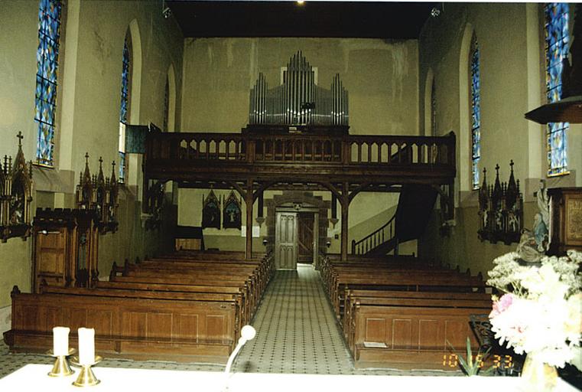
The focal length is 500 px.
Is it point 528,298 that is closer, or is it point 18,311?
point 528,298

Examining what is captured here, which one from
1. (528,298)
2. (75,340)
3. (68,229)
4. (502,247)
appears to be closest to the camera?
(528,298)

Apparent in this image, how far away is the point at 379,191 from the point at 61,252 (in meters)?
11.6

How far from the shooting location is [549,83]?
8.50 metres

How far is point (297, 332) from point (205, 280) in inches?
75.5

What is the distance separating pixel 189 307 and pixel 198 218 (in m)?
11.7

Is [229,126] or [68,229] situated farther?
[229,126]

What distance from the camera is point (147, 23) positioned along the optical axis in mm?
13711

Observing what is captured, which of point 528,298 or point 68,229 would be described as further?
point 68,229

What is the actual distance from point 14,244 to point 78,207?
6.00ft

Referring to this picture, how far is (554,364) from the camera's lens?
7.73 feet

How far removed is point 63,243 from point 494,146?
8.59m

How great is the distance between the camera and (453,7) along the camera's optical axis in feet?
43.9

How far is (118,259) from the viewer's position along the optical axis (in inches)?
460

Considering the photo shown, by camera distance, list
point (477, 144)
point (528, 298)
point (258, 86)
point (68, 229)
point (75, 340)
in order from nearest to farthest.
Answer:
point (528, 298), point (75, 340), point (68, 229), point (477, 144), point (258, 86)

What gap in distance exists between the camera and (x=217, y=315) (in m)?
6.61

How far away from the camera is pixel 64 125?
30.8ft

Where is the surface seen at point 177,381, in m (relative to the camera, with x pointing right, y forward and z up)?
(-0.60, 2.62, -0.98)

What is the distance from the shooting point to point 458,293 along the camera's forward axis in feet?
24.8

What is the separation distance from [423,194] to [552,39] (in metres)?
7.10

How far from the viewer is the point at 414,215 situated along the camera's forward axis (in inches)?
624

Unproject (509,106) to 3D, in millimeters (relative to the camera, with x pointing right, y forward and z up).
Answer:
(4236, 9594, 1740)

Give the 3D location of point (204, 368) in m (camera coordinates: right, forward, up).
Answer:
(-1.09, 6.26, -2.18)
